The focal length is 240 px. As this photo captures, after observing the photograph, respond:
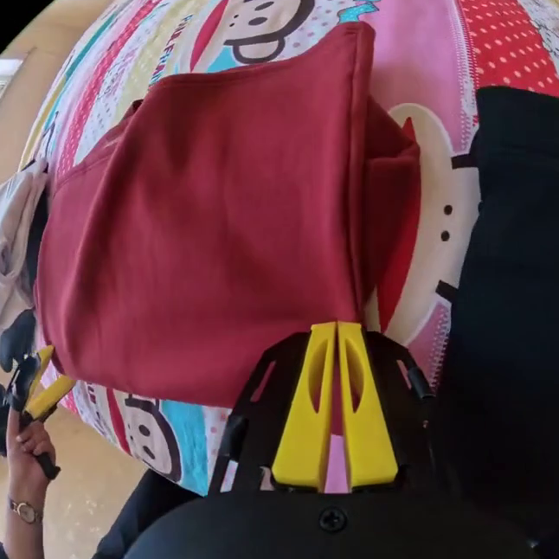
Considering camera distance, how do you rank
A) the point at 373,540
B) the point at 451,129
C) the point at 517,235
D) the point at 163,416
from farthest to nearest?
1. the point at 163,416
2. the point at 451,129
3. the point at 517,235
4. the point at 373,540

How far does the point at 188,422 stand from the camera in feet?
0.82

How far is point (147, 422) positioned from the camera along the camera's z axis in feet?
0.88

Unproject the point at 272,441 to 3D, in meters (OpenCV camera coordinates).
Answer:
(-0.004, 0.047, 0.061)

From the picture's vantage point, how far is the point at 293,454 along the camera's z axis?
5.6 cm

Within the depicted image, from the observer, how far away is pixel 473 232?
0.14m

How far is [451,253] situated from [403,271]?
0.04 m

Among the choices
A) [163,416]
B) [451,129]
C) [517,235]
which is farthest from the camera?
[163,416]

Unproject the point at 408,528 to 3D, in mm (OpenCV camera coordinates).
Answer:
(25, 51, 27)

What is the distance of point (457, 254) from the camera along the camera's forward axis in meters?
0.16

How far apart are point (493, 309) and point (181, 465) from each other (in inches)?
15.53

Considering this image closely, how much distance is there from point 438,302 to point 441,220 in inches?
2.67

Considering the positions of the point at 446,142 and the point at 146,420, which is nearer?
the point at 446,142

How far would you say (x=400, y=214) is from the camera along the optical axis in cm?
17.5

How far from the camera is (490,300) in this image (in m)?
0.12

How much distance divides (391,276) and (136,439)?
40.3 centimetres

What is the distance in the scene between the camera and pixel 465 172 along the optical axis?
156mm

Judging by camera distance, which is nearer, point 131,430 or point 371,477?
point 371,477

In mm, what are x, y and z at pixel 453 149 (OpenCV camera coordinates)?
(136, -119, 159)

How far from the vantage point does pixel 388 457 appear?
0.05 m

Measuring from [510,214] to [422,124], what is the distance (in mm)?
114

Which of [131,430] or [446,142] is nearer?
[446,142]

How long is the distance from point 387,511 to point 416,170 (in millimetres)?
214
